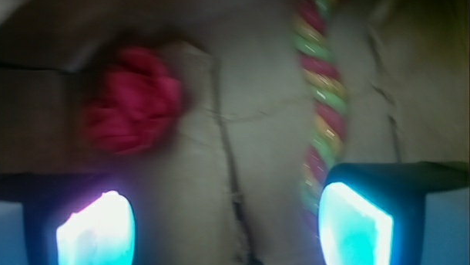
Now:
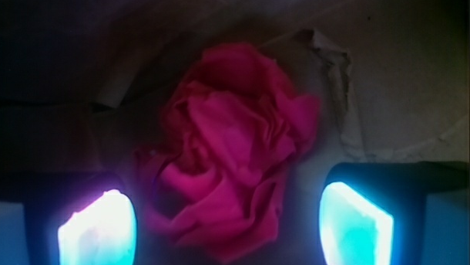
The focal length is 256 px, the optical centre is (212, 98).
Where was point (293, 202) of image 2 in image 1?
[152, 165]
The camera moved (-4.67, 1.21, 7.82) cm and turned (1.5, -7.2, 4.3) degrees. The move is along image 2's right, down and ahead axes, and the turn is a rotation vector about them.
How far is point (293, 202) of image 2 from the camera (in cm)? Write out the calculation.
In image 1: (152, 165)
Lens distortion: small
Without the rotation = (152, 165) rotated by (-1.5, 7.2, -4.3) degrees = (190, 174)
Disparity in x = 190 - 293 = -103 px
Pixels from centre = 190 - 212 = -22 px
Depth = (focal length * move right - pixels from centre * move ahead) / disparity = (256 * (-4.67) - (-22) * 7.82) / (-103) = (-1195.52 - (-172.04)) / (-103) = -1023.48 / (-103) = 9.9 cm
